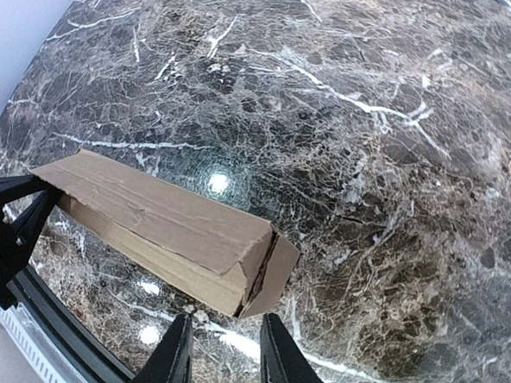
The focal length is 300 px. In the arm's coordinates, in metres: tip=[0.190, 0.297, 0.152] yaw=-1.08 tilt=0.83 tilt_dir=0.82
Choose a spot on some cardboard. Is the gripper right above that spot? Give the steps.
Cardboard: pixel (223, 255)
Where the gripper would land: (287, 296)
Error right in the image ≈ -0.009 m
Error up in the image ≈ 0.028 m
Image right, in the arm's axes = (cos(yaw), sin(yaw)) = (cos(-1.08), sin(-1.08)) = (0.471, -0.882)
Image up, in the arm's axes = (-sin(yaw), cos(yaw)) = (0.882, 0.471)
Move = error right · image right + error up · image up = -0.009 · (0.471, -0.882) + 0.028 · (0.882, 0.471) = (0.020, 0.021) m
New position = tip + move = (0.190, 0.297) + (0.020, 0.021) = (0.210, 0.318) m
Distance to move = √(0.020² + 0.021²) = 0.029 m
Lined up (within 0.02 m)? 0.029 ≥ 0.02, so no
